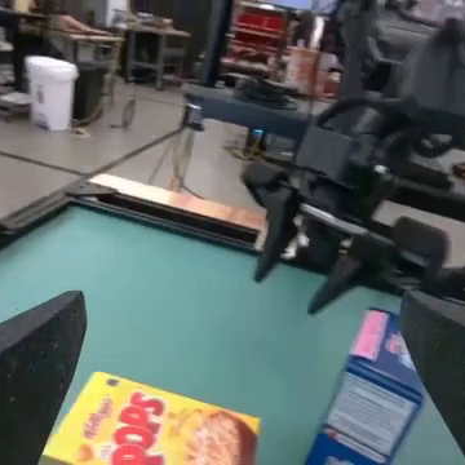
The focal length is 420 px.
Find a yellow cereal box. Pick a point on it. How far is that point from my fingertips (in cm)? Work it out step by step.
Where the fingertips would meet: pixel (246, 309), depth ≈ 11.0 cm
Yellow cereal box: pixel (133, 425), depth ≈ 26.3 cm
Ahead = object depth - fingertip depth = 26.3 - 11.0 = 15.3 cm
Right of the fingertips ≈ -5.7 cm
Down from the fingertips ≈ 10.0 cm
Distance = sqrt(ahead^2 + right^2 + down^2) = sqrt(15.3^2 + (-5.7)^2 + 10.0^2) = 19.1 cm
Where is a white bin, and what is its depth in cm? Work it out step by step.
Location: (53, 72)
Edge pixels: (43, 125), (53, 58)
Size in the image = sqrt((53 - 43)^2 + (125 - 58)^2) = 68 px
Actual size ≈ 66.8 cm
Distance from the camera = focal length * actual size / size in the image = 420 * 66.8 / 68 = 412.6 cm
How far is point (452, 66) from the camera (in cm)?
29.4
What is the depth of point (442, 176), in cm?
88.1
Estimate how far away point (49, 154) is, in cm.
359.8
